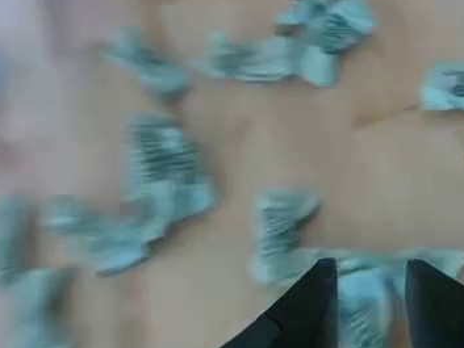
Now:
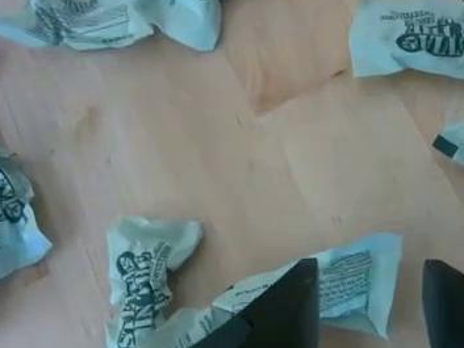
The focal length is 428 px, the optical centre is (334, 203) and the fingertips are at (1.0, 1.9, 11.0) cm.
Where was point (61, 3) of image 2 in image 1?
[235, 50]
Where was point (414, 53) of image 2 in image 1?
[462, 97]
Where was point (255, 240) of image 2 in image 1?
[348, 211]
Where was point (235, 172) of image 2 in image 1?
[338, 167]
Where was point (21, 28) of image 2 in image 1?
[210, 65]
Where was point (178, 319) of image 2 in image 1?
[299, 252]
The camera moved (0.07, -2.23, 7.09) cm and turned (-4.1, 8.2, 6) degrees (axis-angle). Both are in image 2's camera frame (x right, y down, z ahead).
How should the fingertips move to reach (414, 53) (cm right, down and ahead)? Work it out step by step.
In image 1: (462, 97)
Lens distortion: small
Without the rotation = (462, 97) rotated by (4.1, -8.2, -6) degrees = (387, 58)
Shift in x = 387 - 414 = -27 px
Pixels from centre = 387 - 334 = 53 px
Depth = (focal length · move right - pixels from centre · move ahead) / shift = (428 · 0.07 - 53 · 7.09) / (-27) = (29.96 - 375.77) / (-27) = -345.81 / (-27) = 12.8 cm
Right of the camera = (x - centre x) · depth / focal length = (414 - 334) · 12.8 / 428 = 2.4 cm
Down from the camera = (y - centre y) · depth / focal length = (53 - 203) · 12.8 / 428 = -4.5 cm
From the fingertips = (right, down, depth) - fingertips = (2.4, -4.5, 12.8) - (1.0, 1.9, 11.0) = (1.4, -6.4, 1.8) cm
Would the fingertips close on that exact spot? no
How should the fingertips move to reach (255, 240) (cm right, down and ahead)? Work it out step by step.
In image 1: (348, 211)
Lens distortion: small
Without the rotation = (348, 211) rotated by (4.1, -8.2, -6) degrees = (286, 182)
Shift in y = 182 - 240 = -58 px
Pixels from centre = 182 - 203 = -21 px
Depth = (focal length · move down - pixels from centre · move ahead) / shift = (428 · (-2.23) - (-21) · 7.09) / (-58) = (-954.44 - (-148.89)) / (-58) = -805.55 / (-58) = 13.9 cm
Right of the camera = (x - centre x) · depth / focal length = (255 - 334) · 13.9 / 428 = -2.6 cm
Down from the camera = (y - centre y) · depth / focal length = (240 - 203) · 13.9 / 428 = 1.2 cm
From the fingertips = (right, down, depth) - fingertips = (-2.6, 1.2, 13.9) - (1.0, 1.9, 11.0) = (-3.6, -0.7, 2.9) cm
Would the fingertips close on that exact spot? no
